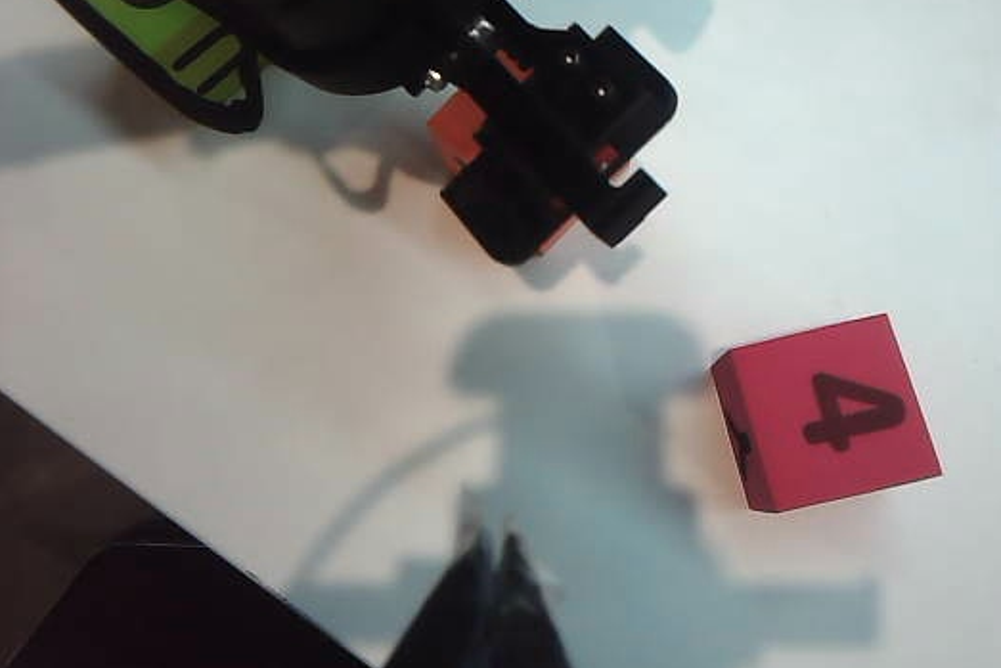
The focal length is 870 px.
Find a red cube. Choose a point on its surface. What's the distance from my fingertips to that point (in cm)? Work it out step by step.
Where the fingertips would meet: at (494, 553), depth ≈ 9.6 cm
Red cube: at (822, 410), depth ≈ 26.3 cm
Ahead = object depth − fingertip depth = 26.3 − 9.6 = 16.7 cm
Right of the fingertips ≈ 8.3 cm
Down from the fingertips ≈ 2.2 cm
Distance = √(ahead² + right² + down²) = √(16.7² + 8.3² + 2.2²) = 18.8 cm
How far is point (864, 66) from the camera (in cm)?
35.1
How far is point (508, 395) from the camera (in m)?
0.316
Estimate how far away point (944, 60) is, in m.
0.351
